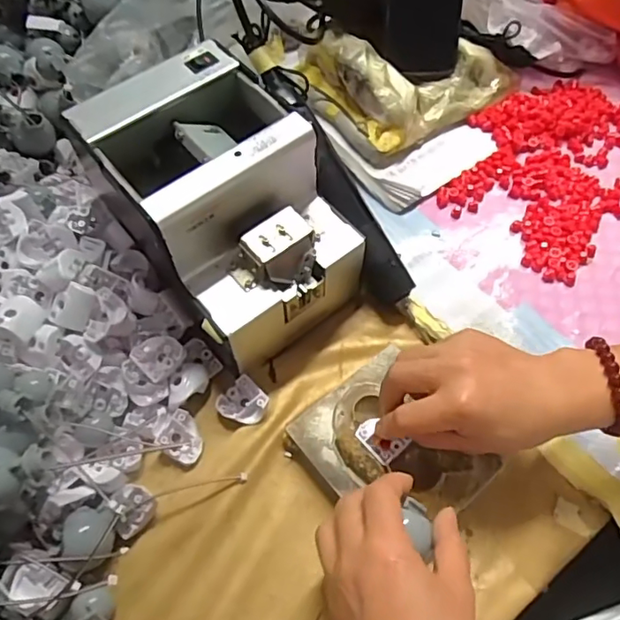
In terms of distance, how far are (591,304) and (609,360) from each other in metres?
0.153

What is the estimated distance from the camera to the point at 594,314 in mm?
458

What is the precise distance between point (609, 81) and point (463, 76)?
0.170 meters

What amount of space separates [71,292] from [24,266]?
0.059 metres

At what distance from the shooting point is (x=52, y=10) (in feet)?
1.953

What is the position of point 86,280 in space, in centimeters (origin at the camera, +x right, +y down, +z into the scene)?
(-16.3, -2.2, 40.9)

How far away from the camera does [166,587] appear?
1.209 ft

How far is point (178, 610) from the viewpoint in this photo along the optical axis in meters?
0.363

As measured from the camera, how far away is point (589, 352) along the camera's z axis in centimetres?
34.4

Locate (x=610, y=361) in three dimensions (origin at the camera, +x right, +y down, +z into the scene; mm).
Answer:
(176, 30, 326)

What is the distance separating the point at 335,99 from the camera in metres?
0.561

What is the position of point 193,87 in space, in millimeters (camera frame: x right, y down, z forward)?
(-82, -157, 394)

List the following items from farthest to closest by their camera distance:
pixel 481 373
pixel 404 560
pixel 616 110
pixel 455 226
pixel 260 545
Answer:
1. pixel 616 110
2. pixel 455 226
3. pixel 260 545
4. pixel 481 373
5. pixel 404 560

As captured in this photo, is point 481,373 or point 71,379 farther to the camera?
point 71,379

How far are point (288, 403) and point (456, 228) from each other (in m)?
0.225

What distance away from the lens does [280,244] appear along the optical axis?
37.8 cm

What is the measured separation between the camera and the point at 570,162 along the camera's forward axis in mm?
540

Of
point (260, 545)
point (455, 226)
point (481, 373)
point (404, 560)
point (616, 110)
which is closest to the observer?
point (404, 560)

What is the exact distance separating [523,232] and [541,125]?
0.435 feet

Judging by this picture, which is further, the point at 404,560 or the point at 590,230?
the point at 590,230

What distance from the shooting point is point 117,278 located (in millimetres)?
416

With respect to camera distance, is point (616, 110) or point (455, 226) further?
point (616, 110)

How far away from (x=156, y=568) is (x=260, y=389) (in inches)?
5.50
